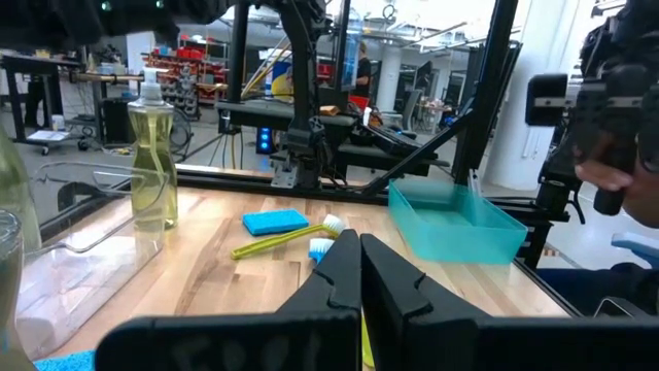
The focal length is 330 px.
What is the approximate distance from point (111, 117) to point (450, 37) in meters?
3.76

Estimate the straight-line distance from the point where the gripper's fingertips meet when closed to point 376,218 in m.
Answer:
0.57

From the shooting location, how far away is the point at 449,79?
3915 mm

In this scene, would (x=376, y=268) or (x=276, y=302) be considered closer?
(x=376, y=268)

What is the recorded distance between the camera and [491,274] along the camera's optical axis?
0.52 metres

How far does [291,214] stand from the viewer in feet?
1.99

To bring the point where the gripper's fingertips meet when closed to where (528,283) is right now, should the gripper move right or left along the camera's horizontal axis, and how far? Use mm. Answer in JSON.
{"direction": "right", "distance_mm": 288}

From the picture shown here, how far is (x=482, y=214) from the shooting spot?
2.212 ft

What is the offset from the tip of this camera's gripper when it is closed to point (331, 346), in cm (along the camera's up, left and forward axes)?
(0.2, 1.0, -7.4)

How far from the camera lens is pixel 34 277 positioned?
324mm

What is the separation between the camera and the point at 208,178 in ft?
2.36

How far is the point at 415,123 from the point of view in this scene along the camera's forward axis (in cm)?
386.0

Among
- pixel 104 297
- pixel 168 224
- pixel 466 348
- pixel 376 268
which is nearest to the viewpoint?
pixel 466 348

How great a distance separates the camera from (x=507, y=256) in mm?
551

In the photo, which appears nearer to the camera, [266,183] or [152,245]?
[152,245]

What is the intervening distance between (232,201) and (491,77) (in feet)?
1.97

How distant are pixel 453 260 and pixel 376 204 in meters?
0.24

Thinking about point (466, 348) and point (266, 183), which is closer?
point (466, 348)

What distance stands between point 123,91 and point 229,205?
12.354 ft

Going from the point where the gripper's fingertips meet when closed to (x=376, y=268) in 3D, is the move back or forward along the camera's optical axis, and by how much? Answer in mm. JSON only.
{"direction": "back", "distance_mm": 30}

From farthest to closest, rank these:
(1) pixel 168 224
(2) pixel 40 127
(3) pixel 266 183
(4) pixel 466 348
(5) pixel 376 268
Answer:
(2) pixel 40 127
(3) pixel 266 183
(1) pixel 168 224
(5) pixel 376 268
(4) pixel 466 348

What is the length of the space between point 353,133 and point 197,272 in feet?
2.40

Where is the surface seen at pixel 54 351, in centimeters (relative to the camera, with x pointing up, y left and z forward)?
(-14.2, 24.2, 28.6)

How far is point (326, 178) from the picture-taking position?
834 millimetres

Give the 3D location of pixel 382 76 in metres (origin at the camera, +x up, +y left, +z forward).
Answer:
(1.348, -0.608, 4.042)

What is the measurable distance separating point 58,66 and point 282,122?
3570mm

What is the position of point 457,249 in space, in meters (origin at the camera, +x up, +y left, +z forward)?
(-0.101, -0.205, 0.543)
